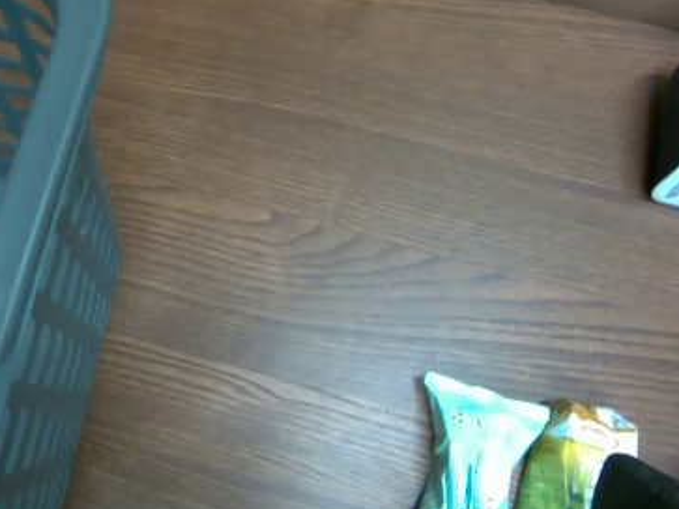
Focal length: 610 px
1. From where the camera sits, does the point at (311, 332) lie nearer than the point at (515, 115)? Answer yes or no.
yes
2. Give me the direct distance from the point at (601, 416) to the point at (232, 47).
I get 40 cm.
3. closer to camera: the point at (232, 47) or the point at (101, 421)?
The nearer one is the point at (101, 421).
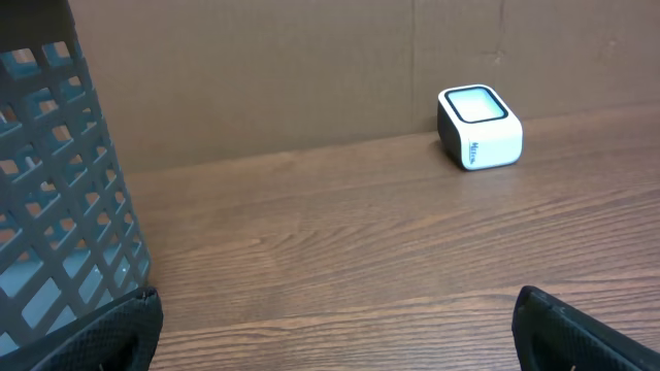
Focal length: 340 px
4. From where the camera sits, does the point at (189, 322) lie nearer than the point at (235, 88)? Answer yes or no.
yes
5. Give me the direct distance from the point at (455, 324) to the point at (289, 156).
I get 41 cm.
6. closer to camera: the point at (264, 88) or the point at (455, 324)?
The nearer one is the point at (455, 324).
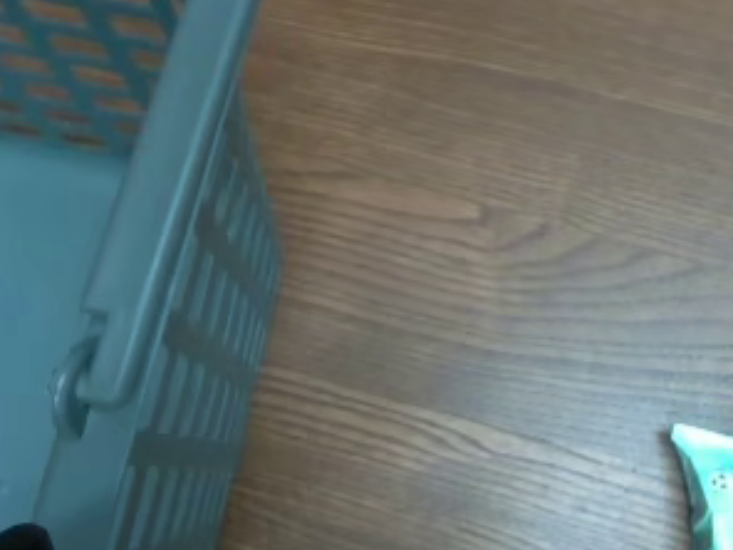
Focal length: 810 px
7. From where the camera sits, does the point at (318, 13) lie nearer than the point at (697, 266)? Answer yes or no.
no
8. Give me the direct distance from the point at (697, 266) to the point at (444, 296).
I get 15 cm.
